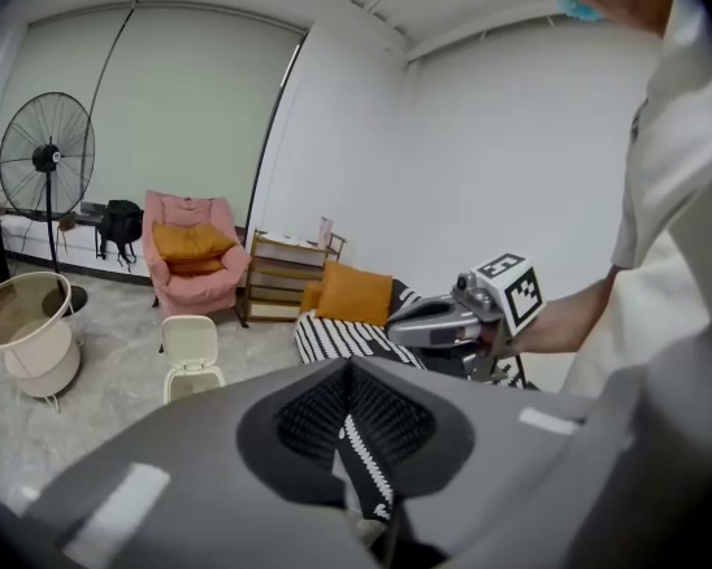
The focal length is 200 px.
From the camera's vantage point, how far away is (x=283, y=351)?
1344mm

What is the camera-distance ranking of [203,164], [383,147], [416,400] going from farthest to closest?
[383,147] > [203,164] > [416,400]

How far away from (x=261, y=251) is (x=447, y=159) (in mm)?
1660

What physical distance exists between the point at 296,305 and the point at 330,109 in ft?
5.659

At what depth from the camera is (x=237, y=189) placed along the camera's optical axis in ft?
4.589

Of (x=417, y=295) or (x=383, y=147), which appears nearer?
(x=417, y=295)

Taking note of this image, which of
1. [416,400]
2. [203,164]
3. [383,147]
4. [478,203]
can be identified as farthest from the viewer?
[383,147]

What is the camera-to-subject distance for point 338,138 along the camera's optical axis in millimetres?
1401

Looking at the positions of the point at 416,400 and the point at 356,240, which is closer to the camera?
the point at 416,400

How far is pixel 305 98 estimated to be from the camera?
1145 millimetres

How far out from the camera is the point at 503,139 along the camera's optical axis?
0.854 metres

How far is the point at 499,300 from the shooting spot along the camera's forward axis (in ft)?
0.632

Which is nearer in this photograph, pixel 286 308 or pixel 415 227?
pixel 415 227

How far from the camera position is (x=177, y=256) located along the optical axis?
2.774 ft

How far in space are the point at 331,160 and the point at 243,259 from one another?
1.096 metres

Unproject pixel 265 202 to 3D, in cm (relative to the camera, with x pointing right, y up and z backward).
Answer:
(-72.9, 66.3, -139.8)

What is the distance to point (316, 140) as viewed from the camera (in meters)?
1.341

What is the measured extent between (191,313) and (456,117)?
228.4cm

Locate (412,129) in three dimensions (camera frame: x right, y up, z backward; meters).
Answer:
(0.540, 1.382, -1.431)

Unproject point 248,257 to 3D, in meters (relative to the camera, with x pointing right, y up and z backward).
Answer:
(-0.689, 0.163, -1.145)

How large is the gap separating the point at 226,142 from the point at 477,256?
205.6 centimetres

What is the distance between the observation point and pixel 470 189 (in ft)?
3.514

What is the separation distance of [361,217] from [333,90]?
3.912 feet
